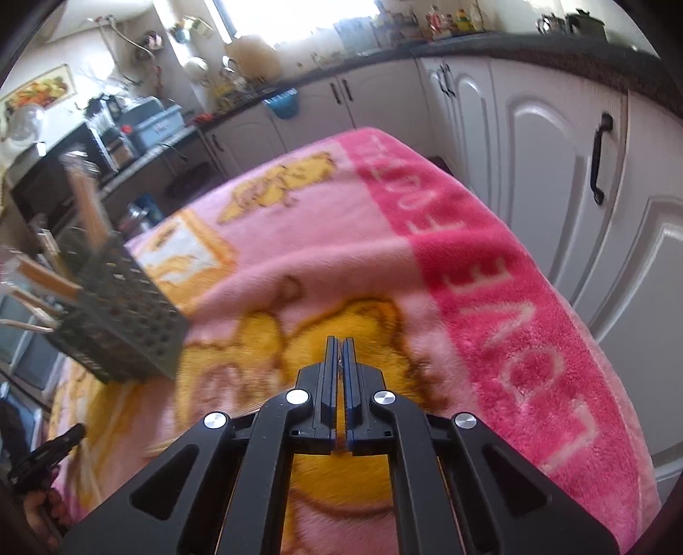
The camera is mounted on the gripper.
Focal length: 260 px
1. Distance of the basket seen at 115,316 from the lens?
5.8 in.
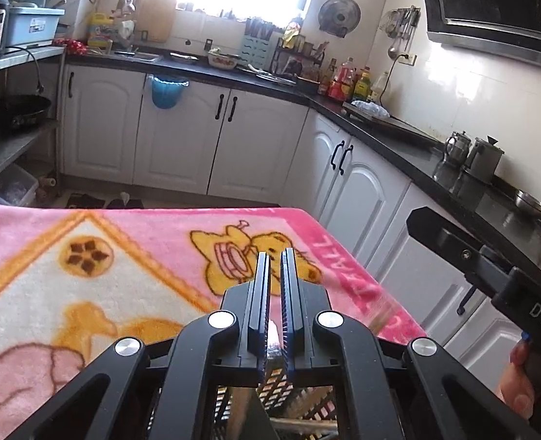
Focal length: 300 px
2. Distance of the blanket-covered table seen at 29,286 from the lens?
11.9 in.
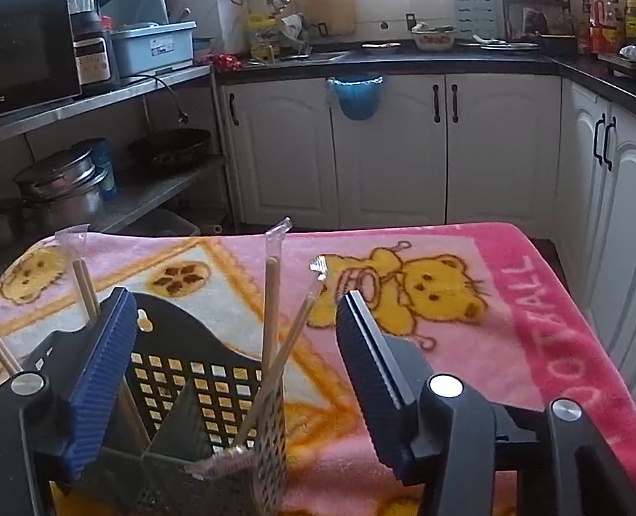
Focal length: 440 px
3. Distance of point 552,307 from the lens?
17.6 in.
